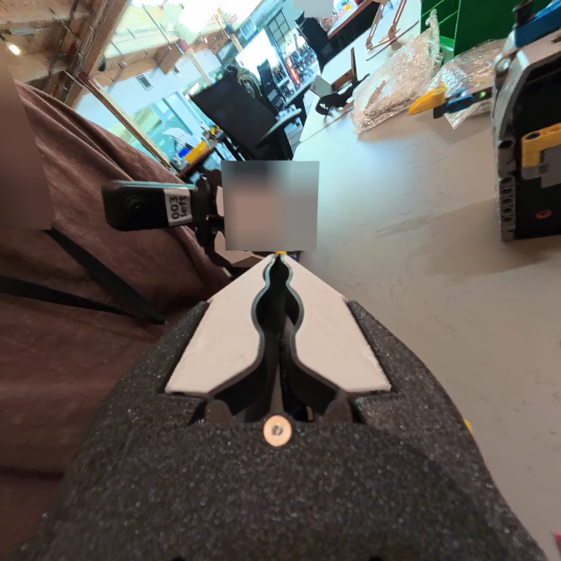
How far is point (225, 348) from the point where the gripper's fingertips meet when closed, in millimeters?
87

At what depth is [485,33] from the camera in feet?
0.995

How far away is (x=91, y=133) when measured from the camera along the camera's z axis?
0.317m

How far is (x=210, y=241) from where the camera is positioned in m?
0.248

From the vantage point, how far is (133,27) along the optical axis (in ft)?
14.759

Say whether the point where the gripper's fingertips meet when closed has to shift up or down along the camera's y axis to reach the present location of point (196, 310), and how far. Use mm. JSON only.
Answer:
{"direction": "down", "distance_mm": 27}

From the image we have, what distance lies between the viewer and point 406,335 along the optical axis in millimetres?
176

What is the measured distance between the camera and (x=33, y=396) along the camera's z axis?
188 mm

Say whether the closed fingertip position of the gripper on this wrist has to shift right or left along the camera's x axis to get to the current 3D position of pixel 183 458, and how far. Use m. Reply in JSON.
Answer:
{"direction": "left", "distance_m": 0.019}

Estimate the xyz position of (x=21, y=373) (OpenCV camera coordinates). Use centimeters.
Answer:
(-21.1, 7.6, 19.2)

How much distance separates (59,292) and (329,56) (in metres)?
3.388

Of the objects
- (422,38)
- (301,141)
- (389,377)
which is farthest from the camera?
(301,141)

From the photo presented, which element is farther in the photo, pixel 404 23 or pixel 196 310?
pixel 404 23

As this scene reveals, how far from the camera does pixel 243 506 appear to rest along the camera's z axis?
0.041 metres

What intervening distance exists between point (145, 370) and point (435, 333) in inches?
6.98

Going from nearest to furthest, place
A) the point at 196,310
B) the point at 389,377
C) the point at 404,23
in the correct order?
1. the point at 389,377
2. the point at 196,310
3. the point at 404,23

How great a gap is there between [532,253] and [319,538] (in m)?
0.216

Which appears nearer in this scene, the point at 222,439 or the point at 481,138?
the point at 222,439

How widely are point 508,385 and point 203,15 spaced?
24.139ft

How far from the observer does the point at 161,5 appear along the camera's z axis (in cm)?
457.0

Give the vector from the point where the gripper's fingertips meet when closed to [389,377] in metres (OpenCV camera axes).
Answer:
(0.031, 0.043, -0.086)

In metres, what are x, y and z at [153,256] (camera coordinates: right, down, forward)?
(-0.172, -0.032, 0.318)

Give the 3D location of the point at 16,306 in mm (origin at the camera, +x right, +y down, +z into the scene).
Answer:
(-227, 23, 203)

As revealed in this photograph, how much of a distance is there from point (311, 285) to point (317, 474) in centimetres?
6.9

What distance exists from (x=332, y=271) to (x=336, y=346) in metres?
0.195

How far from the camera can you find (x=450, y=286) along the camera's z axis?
0.179 metres

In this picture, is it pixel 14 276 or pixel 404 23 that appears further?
pixel 404 23
